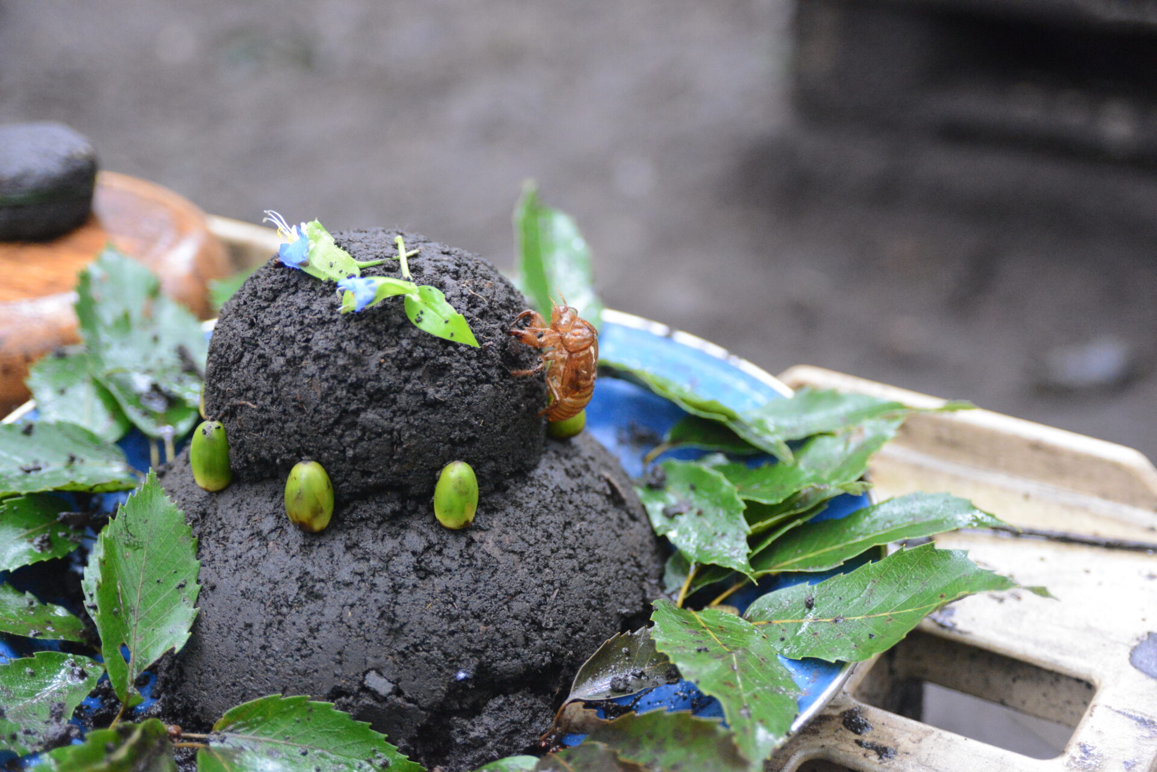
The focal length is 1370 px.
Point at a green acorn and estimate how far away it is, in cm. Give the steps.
Location: (211, 456)
Opposite edges: (207, 422), (213, 490)
Span in the image = sqrt((213 - 207)**2 + (490 - 422)**2) = 68 px
Physical span ~ 1.9 cm
Depth = focal length * physical span / span in the image = 1370 * 1.9 / 68 = 38.3 cm
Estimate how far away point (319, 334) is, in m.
0.36
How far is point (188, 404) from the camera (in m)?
0.45
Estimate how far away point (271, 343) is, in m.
0.37
